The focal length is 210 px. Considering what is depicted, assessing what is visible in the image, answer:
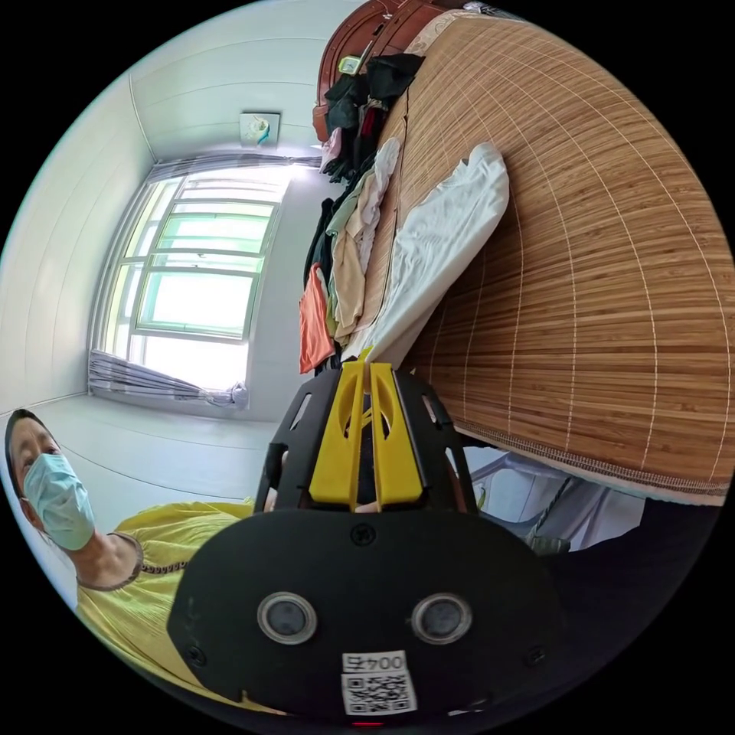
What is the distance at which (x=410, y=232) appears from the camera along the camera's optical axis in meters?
0.415

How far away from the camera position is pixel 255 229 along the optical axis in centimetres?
192.3

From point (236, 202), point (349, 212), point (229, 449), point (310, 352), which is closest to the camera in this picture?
point (349, 212)

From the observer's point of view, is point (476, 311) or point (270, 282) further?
point (270, 282)

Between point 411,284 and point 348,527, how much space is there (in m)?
0.421

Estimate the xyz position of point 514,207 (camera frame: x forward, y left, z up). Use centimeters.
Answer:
(19.3, -19.2, 22.2)

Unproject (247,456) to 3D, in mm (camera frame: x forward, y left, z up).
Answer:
(1326, 874, -588)

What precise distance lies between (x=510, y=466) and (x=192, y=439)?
205.8 centimetres

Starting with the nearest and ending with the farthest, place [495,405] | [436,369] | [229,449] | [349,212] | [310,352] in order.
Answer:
[495,405] → [436,369] → [349,212] → [310,352] → [229,449]

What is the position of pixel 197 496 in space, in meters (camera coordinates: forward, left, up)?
(0.780, 0.883, -0.627)

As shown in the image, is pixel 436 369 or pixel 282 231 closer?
pixel 436 369

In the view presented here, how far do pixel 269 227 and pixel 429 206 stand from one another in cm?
243.1

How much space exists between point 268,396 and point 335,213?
6.241ft

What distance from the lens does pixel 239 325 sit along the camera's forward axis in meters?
2.020

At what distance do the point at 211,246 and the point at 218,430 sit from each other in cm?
201.5

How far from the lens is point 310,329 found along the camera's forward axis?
1.009m

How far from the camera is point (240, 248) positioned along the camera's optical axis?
6.253ft

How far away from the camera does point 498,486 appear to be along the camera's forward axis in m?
0.724

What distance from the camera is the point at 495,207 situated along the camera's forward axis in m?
0.208

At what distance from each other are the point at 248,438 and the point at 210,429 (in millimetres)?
410

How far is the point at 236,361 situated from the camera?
203.9 cm

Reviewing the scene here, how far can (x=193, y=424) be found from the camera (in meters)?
1.592
